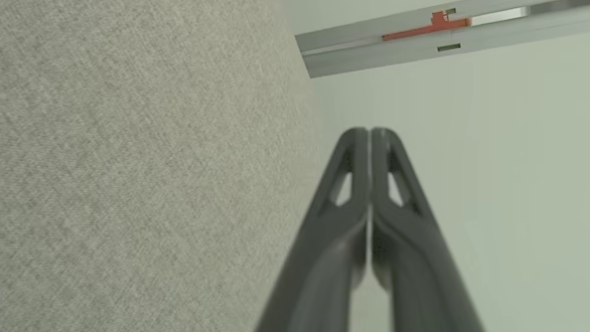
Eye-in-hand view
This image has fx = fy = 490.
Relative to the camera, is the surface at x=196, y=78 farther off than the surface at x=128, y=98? yes
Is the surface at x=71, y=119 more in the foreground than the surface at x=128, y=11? yes
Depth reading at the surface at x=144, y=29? 0.230 meters
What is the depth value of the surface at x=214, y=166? 0.269 meters
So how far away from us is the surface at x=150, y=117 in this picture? 0.228 meters
